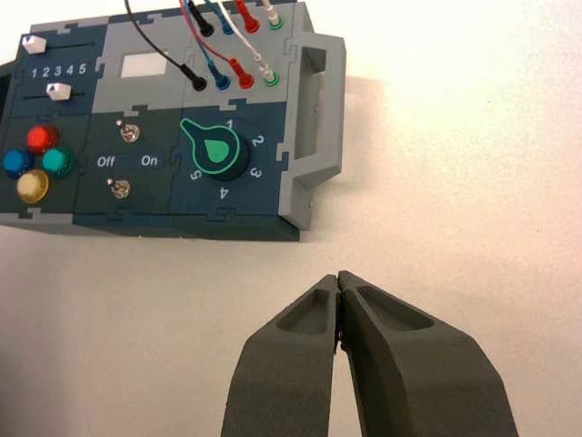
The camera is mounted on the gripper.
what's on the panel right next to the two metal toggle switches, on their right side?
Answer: the green dial is to the right of the toggle switches.
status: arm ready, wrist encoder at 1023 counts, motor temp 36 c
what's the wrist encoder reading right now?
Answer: the wrist encoder is reading 1023 counts.
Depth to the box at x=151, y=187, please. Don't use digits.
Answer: thirty-five centimetres
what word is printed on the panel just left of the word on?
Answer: off
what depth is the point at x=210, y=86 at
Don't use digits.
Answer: thirty-six centimetres
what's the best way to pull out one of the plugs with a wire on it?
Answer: grip the plug, not the wire
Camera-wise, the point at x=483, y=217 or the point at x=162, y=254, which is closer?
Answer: the point at x=483, y=217
